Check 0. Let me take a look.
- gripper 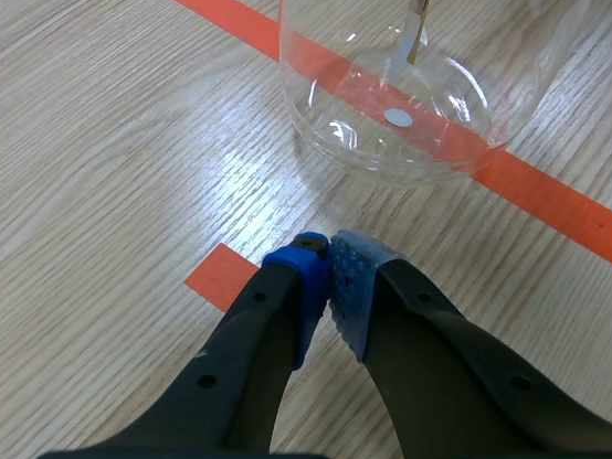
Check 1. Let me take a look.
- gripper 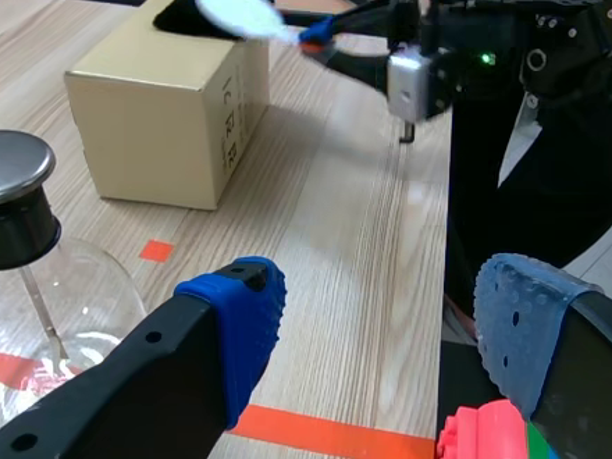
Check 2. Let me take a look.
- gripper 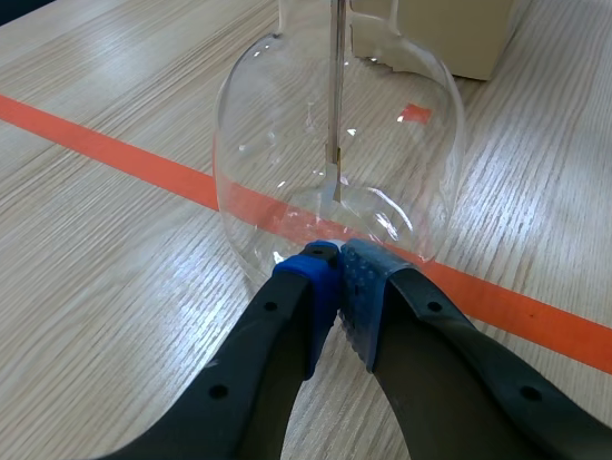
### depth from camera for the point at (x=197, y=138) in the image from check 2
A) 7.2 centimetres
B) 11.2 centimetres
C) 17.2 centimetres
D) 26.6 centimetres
D)

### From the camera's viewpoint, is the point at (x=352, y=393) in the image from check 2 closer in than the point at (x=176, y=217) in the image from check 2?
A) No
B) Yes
B)

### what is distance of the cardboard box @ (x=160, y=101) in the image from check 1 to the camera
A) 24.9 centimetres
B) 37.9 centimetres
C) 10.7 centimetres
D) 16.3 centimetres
B)

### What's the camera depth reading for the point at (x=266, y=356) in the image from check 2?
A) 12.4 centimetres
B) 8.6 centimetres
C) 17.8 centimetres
B)

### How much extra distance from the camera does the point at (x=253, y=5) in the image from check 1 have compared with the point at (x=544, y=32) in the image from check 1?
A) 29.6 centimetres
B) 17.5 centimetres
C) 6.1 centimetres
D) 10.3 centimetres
C)

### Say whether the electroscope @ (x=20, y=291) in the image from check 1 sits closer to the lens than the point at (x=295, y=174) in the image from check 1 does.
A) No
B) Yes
B)

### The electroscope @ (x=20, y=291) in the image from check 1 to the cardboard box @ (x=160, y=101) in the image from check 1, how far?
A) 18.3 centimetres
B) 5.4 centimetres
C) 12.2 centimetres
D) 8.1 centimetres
A)

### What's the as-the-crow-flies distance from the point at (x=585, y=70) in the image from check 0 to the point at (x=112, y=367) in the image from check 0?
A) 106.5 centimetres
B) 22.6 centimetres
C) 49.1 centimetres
B)

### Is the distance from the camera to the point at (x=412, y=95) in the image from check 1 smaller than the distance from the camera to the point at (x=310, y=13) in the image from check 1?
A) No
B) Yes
B)

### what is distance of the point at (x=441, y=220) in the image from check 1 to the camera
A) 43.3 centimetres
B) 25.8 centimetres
A)

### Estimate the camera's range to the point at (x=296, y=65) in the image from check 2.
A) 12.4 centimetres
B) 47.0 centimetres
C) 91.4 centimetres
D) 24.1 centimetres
A)

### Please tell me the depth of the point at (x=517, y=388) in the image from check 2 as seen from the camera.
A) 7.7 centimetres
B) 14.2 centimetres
A)

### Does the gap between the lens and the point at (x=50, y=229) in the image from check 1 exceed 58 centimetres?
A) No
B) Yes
A)

